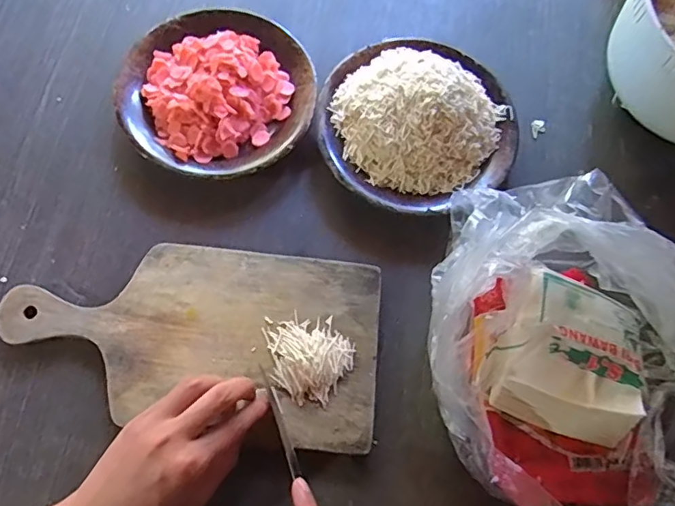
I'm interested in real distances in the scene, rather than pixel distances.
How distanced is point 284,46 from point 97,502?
0.43m

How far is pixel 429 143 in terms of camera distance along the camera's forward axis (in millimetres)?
477

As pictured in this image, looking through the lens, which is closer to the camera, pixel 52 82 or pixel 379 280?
pixel 379 280

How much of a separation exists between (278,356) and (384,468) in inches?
4.93

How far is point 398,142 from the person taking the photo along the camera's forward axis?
0.48m

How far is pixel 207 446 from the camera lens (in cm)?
36.6

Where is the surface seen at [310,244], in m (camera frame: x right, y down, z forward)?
(-0.025, -0.008, 0.495)

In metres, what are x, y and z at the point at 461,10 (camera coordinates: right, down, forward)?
(0.136, -0.268, 0.590)

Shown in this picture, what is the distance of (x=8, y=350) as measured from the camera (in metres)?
0.44

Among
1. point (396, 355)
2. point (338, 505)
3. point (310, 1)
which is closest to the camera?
point (338, 505)

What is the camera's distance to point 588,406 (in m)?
0.40

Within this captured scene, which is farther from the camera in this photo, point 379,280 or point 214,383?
point 379,280

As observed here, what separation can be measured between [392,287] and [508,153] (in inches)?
6.66

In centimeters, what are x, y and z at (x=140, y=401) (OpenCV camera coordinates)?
(-16.0, 12.0, 42.4)

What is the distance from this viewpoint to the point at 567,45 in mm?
588

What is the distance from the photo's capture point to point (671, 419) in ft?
1.43

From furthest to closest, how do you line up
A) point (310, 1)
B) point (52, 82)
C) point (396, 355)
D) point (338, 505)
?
point (310, 1), point (52, 82), point (396, 355), point (338, 505)

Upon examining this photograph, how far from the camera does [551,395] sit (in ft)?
1.34

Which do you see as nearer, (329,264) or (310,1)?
(329,264)

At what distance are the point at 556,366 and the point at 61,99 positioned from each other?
20.43 inches

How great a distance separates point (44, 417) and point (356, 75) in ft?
1.37

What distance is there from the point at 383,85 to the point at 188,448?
34.4 cm

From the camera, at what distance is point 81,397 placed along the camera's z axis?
0.43 metres
